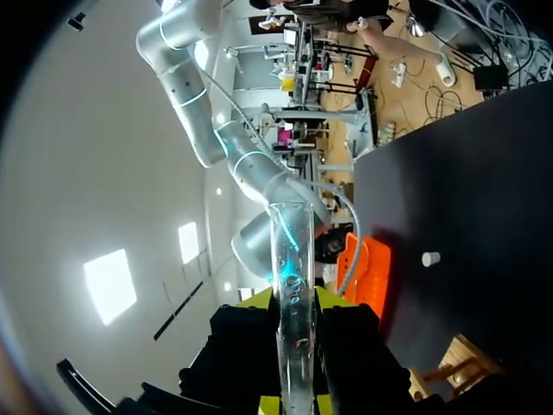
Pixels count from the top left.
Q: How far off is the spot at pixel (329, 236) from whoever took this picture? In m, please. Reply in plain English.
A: Looks like 1.56 meters.
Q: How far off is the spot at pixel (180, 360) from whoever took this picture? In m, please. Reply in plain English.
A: Looks like 1.96 meters.
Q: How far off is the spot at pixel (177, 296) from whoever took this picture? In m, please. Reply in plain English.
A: Looks like 2.42 meters.
